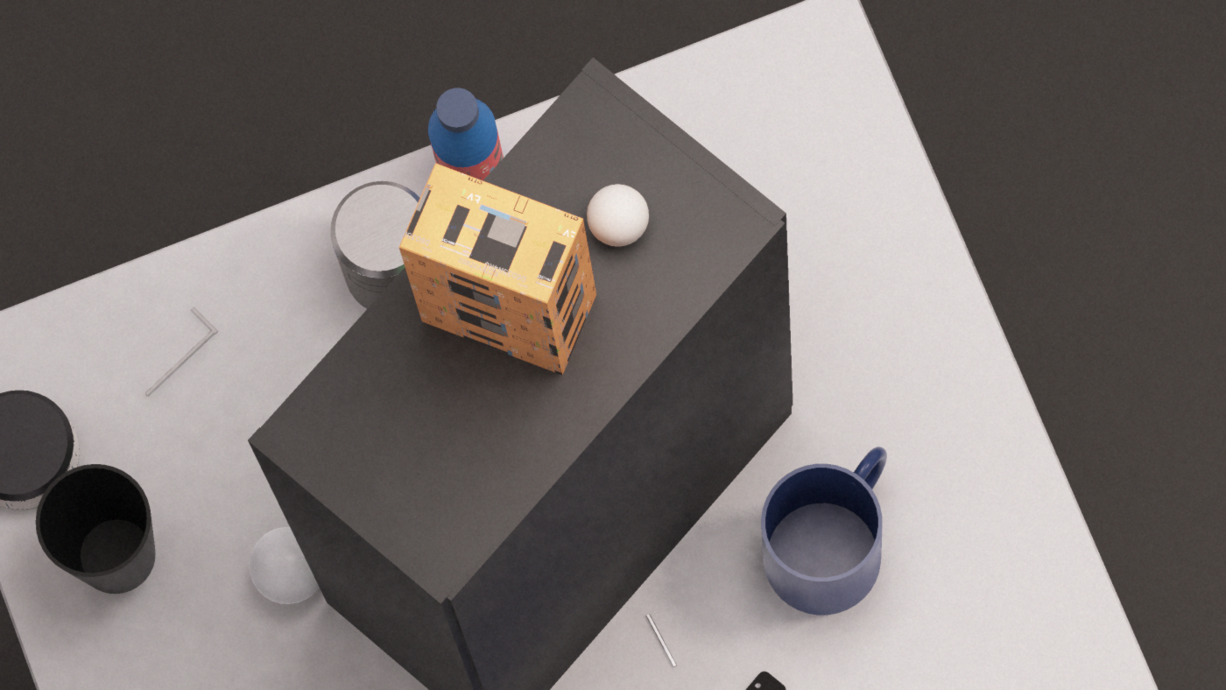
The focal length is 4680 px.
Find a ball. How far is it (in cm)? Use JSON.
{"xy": [281, 568], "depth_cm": 340.7}
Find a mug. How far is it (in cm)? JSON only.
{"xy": [824, 535], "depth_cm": 344.7}
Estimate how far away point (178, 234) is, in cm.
439.8
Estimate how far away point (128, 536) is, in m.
3.472
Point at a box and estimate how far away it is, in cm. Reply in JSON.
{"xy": [499, 268], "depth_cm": 283.8}
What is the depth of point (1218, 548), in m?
4.272
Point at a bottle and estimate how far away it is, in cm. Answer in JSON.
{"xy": [464, 134], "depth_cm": 340.2}
